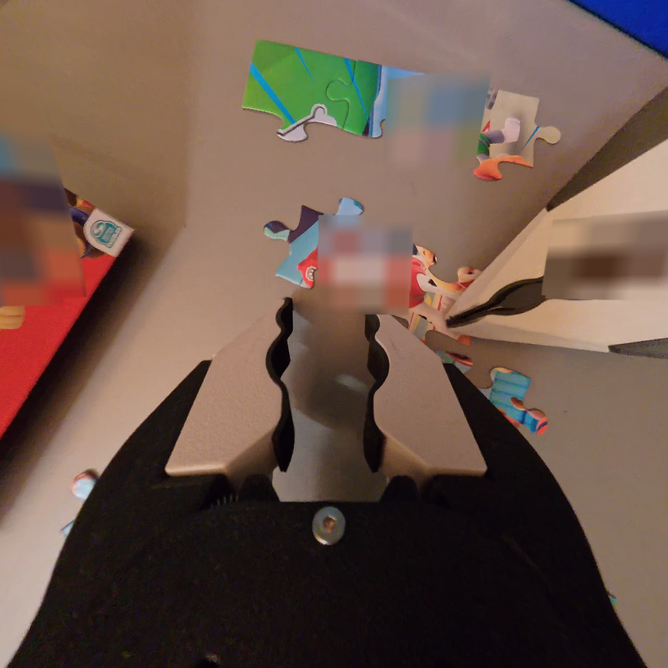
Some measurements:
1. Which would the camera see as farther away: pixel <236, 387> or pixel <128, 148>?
Pixel <128, 148>, it's more distant.
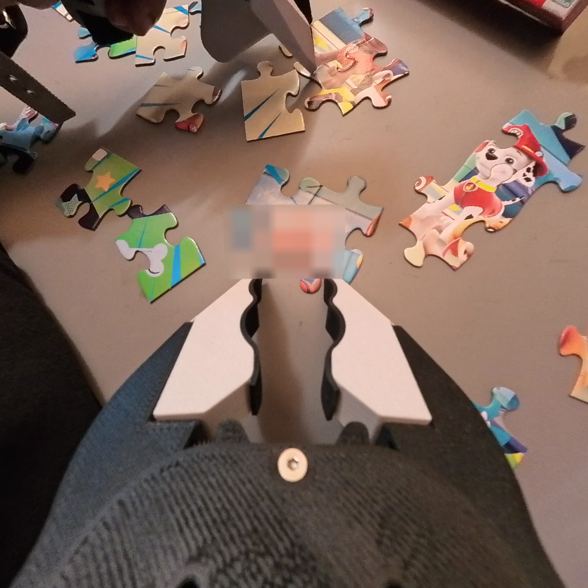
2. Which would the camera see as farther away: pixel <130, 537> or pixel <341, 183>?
Pixel <341, 183>, it's more distant.
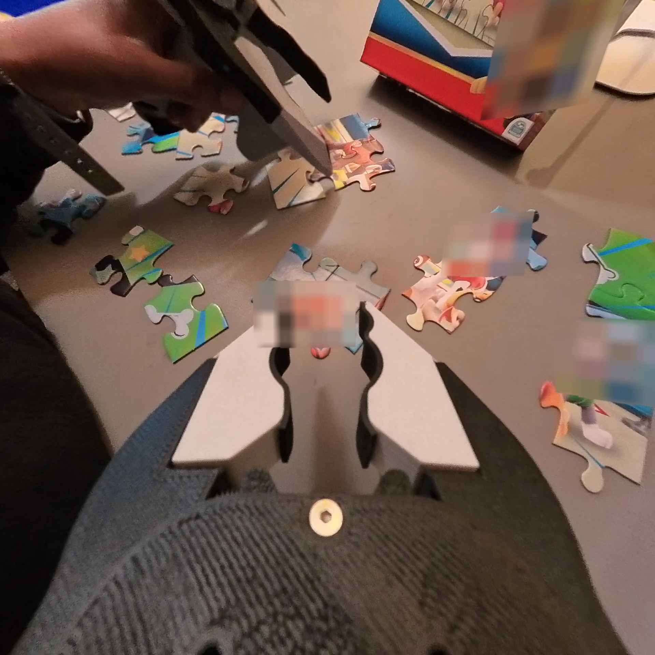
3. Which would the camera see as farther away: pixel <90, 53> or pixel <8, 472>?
Pixel <90, 53>, it's more distant.
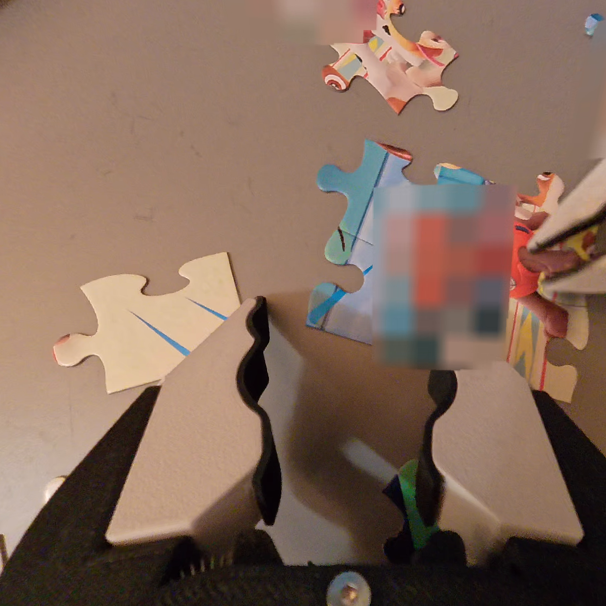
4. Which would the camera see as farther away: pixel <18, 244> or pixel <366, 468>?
Pixel <18, 244>, it's more distant.
